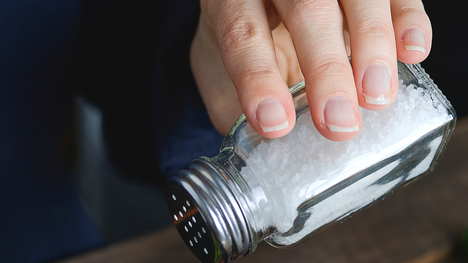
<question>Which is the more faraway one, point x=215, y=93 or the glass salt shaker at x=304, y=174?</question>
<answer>Point x=215, y=93 is the more distant one.</answer>
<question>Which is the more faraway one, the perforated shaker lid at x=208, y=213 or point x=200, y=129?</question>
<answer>Point x=200, y=129 is the more distant one.</answer>
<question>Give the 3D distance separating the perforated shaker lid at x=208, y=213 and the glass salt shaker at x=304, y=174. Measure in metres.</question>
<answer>About 0.037 metres apart.</answer>
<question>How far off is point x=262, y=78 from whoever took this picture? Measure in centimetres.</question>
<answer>Close to 35.1 centimetres.</answer>
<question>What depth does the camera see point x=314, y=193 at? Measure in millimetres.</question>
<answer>Maybe 346 millimetres.</answer>
